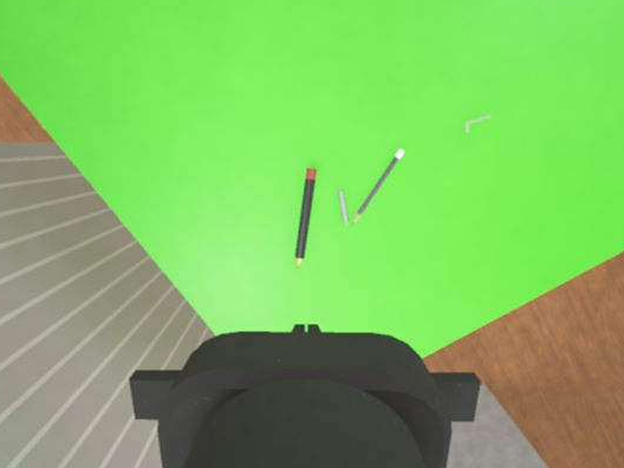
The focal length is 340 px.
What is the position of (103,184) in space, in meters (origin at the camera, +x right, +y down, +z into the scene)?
(-0.275, -0.063, 0.451)

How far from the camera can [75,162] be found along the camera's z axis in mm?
443

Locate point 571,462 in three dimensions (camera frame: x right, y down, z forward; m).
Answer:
(1.429, 1.265, 1.821)

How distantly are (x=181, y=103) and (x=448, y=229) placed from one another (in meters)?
0.39

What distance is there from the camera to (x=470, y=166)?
1.510 ft

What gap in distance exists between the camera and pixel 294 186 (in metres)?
0.46

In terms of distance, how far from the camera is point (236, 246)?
47.8cm

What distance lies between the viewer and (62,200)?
827 mm

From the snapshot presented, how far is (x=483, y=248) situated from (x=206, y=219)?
15.54 inches

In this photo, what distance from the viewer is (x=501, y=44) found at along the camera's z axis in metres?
0.42

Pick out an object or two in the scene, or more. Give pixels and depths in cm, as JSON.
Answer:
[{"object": "pen", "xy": [378, 183], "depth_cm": 45.5}, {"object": "hex key", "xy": [473, 121], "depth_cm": 44.3}, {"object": "marker", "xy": [305, 215], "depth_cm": 45.5}]

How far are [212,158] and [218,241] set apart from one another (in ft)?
0.37

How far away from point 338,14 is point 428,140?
7.23 inches

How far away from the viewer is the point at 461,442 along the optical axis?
1465mm

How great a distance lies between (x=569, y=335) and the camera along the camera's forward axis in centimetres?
161.3
